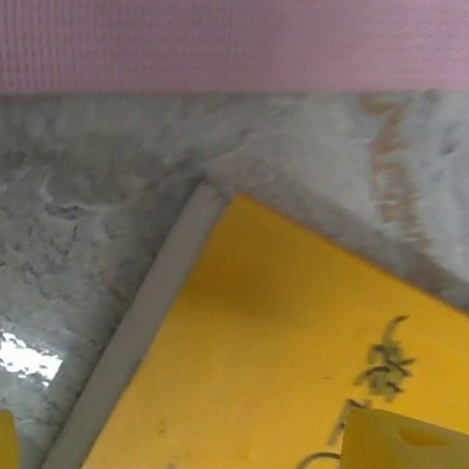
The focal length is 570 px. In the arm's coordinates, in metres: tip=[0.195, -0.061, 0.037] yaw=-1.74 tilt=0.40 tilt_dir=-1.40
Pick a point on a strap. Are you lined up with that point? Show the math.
Strap: pixel (135, 9)
Spot straight below the gripper: (151, 394)
Error right in the image ≈ 0.003 m
Error up in the image ≈ 0.067 m
Image right, in the arm's axes = (cos(yaw), sin(yaw)) = (cos(-1.74), sin(-1.74)) = (-0.168, -0.986)
Image up, in the arm's axes = (-sin(yaw), cos(yaw)) = (0.986, -0.168)
Move = error right * image right + error up * image up = 0.003 * (-0.168, -0.986) + 0.067 * (0.986, -0.168) = (0.066, -0.014) m
New position = tip + move = (0.195, -0.061) + (0.066, -0.014) = (0.261, -0.075) m
Distance to move = sqrt(0.066^2 + (-0.014)^2) = 0.067 m
Lined up (within 0.02 m)? 0.067 >= 0.02, so no
